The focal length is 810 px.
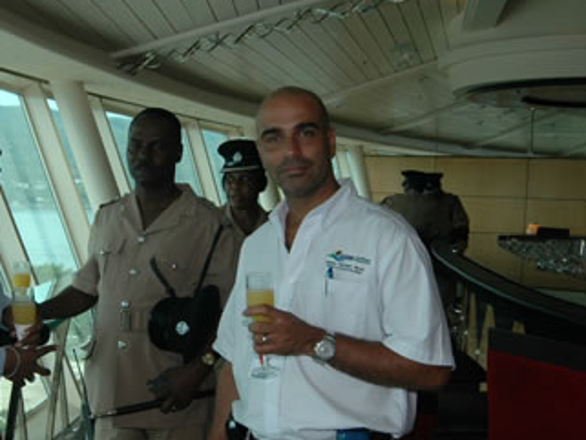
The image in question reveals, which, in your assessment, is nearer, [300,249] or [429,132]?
[300,249]

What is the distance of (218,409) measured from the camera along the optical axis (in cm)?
222

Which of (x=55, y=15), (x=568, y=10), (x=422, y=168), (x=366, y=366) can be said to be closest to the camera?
(x=366, y=366)

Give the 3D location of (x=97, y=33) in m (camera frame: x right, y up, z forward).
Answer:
(-1.73, 1.65, 7.16)

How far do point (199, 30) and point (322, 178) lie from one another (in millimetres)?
5605

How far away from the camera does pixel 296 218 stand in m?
2.19

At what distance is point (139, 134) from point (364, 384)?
1394 mm

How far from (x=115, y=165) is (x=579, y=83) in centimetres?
546

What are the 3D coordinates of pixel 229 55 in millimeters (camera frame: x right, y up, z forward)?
(-718, 1813, 9110)

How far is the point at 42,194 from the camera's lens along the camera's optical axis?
7981mm

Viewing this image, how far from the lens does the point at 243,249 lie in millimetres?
2324

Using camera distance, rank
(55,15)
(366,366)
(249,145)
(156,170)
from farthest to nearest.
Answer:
(55,15)
(249,145)
(156,170)
(366,366)

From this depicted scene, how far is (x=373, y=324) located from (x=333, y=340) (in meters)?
0.18

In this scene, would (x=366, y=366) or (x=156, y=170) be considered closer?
(x=366, y=366)

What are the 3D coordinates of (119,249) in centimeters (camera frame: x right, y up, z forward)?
(-64, -11, 293)

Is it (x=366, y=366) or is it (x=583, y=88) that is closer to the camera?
(x=366, y=366)

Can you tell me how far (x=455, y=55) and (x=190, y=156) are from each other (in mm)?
5723

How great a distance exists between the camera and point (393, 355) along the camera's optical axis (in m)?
1.90

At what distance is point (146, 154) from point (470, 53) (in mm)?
7226

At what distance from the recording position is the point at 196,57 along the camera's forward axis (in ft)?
29.6

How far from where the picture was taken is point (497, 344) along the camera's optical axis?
274 cm

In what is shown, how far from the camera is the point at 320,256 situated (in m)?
2.05

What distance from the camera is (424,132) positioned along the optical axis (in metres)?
18.1
